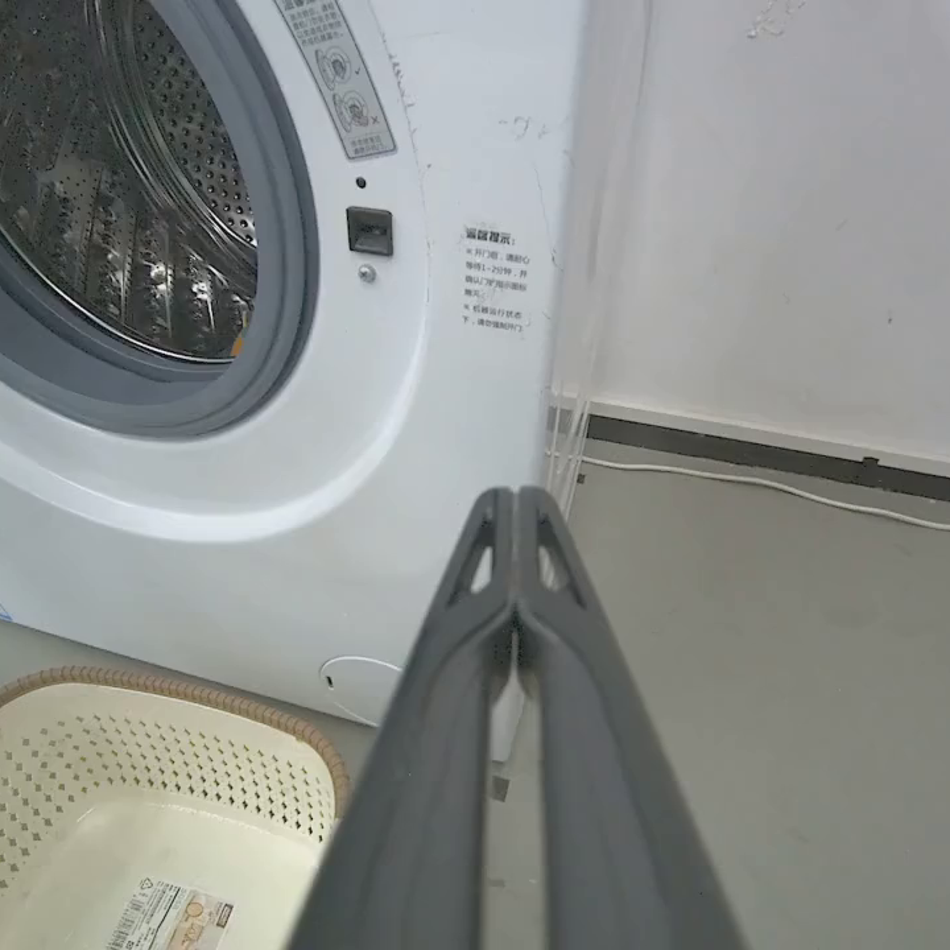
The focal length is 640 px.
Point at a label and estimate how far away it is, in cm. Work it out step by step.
Pixel: (177, 918)
Opposite edges: (122, 913), (231, 913)
Apparent size = 231 − 122 = 109 px
Actual size ≈ 8.6 cm
Depth = focal length × actual size ÷ apparent size = 640 × 8.6 ÷ 109 = 50.5 cm
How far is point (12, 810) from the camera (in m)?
0.492
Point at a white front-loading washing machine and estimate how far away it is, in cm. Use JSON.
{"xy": [36, 305], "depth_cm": 50.2}
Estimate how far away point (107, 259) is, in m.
0.517
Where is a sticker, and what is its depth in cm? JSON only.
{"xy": [347, 70], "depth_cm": 27.9}
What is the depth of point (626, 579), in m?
0.781
